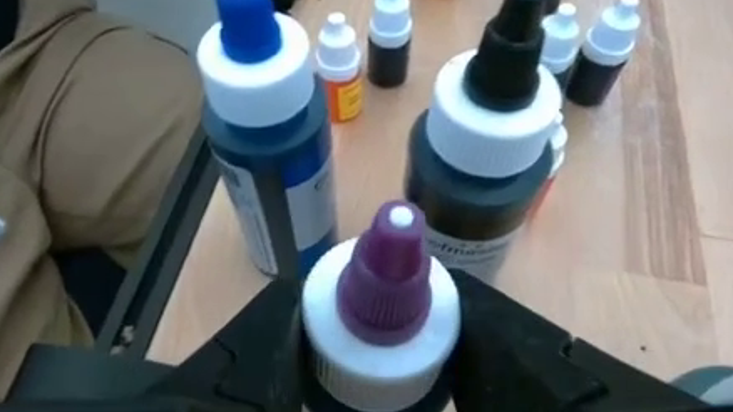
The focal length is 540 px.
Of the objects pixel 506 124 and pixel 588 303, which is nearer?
pixel 506 124

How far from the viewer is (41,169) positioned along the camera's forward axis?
0.470 m

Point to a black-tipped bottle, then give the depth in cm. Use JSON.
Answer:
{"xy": [494, 113], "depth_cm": 11.6}

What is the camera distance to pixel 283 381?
0.075 m

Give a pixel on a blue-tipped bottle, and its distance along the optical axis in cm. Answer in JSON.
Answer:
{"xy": [256, 79], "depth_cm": 12.3}

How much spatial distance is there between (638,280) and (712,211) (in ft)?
0.149

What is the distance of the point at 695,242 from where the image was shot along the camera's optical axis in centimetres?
20.8

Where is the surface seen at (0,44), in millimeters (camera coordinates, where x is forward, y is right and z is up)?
(479, -343, 152)

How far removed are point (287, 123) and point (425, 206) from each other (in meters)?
0.040

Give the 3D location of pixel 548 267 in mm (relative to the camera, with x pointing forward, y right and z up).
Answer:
(201, 64, -22)

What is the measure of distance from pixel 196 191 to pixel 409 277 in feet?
0.525

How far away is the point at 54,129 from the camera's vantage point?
0.471m

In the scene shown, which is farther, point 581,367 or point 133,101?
point 133,101

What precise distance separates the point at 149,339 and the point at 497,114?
142 millimetres

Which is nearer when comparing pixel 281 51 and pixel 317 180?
pixel 281 51

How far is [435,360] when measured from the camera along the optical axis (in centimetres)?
8.8

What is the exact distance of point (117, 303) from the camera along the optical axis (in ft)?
0.636

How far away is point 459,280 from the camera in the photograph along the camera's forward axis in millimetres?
103

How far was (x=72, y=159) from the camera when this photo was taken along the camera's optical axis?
473 mm
